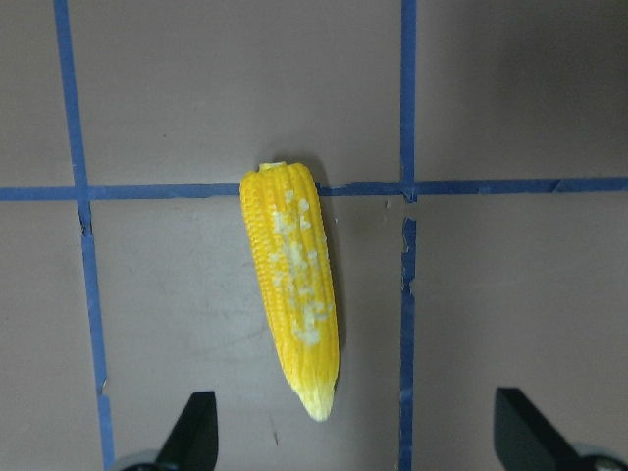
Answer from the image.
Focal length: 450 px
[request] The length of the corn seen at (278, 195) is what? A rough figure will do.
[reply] 185 mm
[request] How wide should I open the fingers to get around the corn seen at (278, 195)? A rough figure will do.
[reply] 47 mm
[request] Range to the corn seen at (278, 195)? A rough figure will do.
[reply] 282 mm
